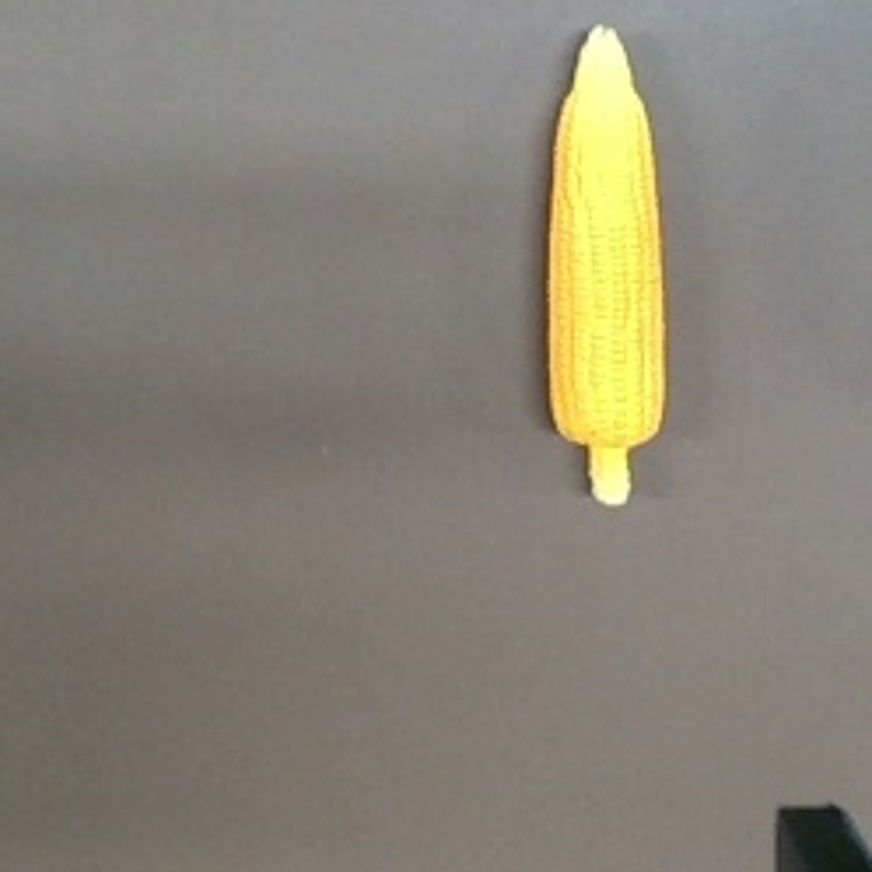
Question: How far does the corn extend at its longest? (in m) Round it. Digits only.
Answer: 0.21

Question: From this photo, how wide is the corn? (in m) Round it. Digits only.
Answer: 0.05

